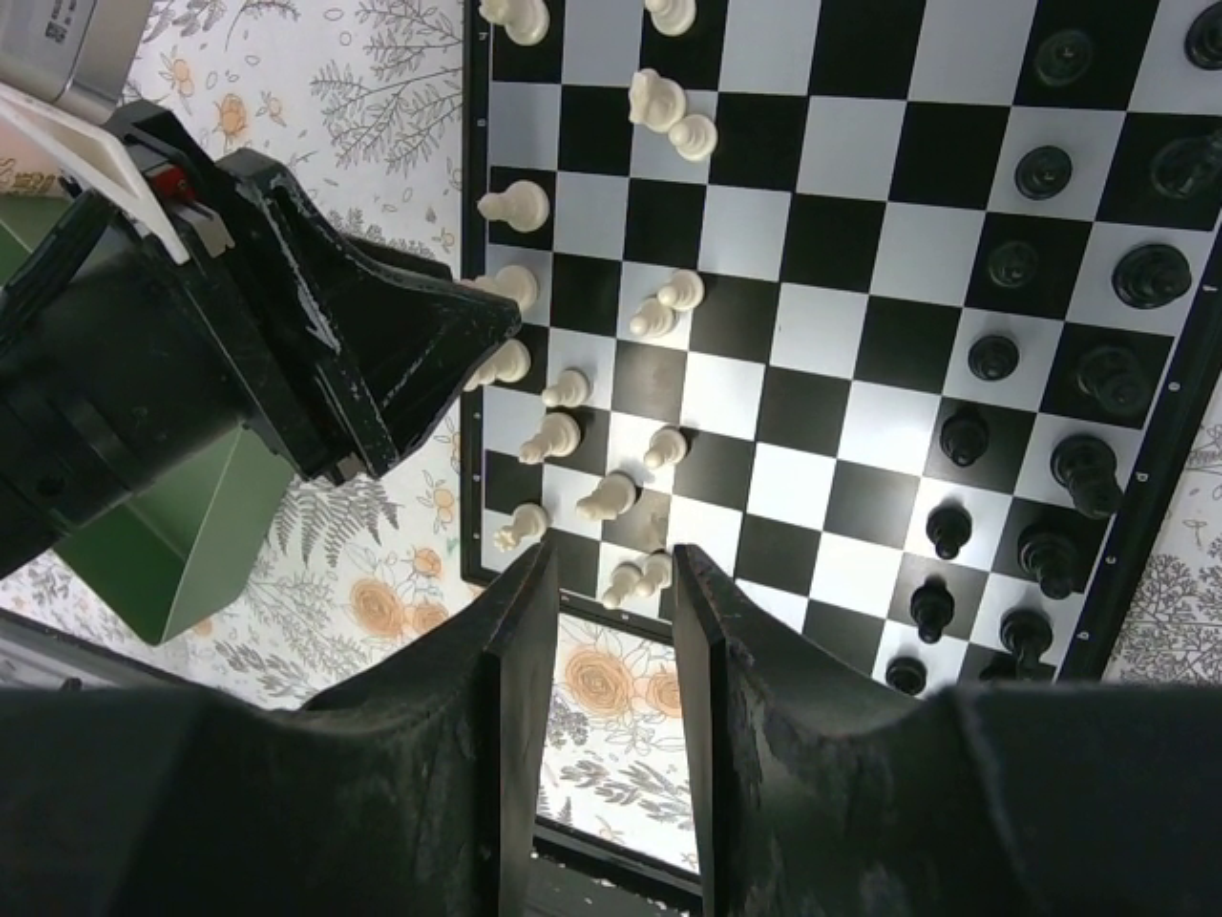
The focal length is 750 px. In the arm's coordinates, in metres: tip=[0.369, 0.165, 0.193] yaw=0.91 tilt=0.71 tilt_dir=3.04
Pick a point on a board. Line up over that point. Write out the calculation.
Board: at (854, 201)
Where the gripper would land: (789, 408)
Gap right in the picture ≈ 0.019 m
Gap up in the picture ≈ 0.075 m
Picture right, in the arm's axes = (cos(yaw), sin(yaw)) = (cos(0.91), sin(0.91)) = (0.614, 0.790)
Picture up, in the arm's axes = (-sin(yaw), cos(yaw)) = (-0.790, 0.614)
Move = gap right · picture right + gap up · picture up = 0.019 · (0.614, 0.790) + 0.075 · (-0.790, 0.614) = (-0.048, 0.061) m
New position = tip + move = (0.369, 0.165) + (-0.048, 0.061) = (0.321, 0.226) m
Distance to move = √((-0.048)² + 0.061²) = 0.078 m
Already lined up (within 0.02 m)? 0.078 ≥ 0.02, so no
